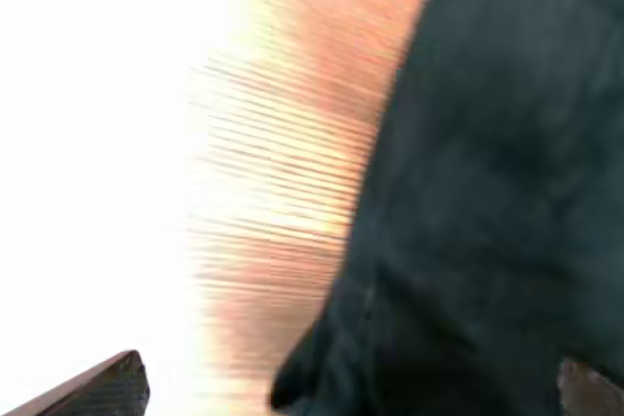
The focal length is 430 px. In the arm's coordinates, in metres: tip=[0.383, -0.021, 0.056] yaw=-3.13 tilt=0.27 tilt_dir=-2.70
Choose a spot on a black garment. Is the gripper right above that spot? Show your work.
Black garment: at (561, 225)
Going straight down, the gripper lands at: (306, 250)
Error right in the image ≈ 0.114 m
Error up in the image ≈ 0.000 m
Image right, in the arm's axes = (cos(yaw), sin(yaw)) = (cos(-3.13), sin(-3.13)) = (-1.000, -0.012)
Image up, in the arm's axes = (-sin(yaw), cos(yaw)) = (0.012, -1.000)
Move = error right × image right + error up × image up = 0.114 × (-1.000, -0.012) + 0.000 × (0.012, -1.000) = (-0.114, -0.001) m
New position = tip + move = (0.383, -0.021) + (-0.114, -0.001) = (0.269, -0.022) m
Length of the move = √((-0.114)² + (-0.001)²) = 0.114 m
Lined up (within 0.02 m)? 0.114 ≥ 0.02, so no
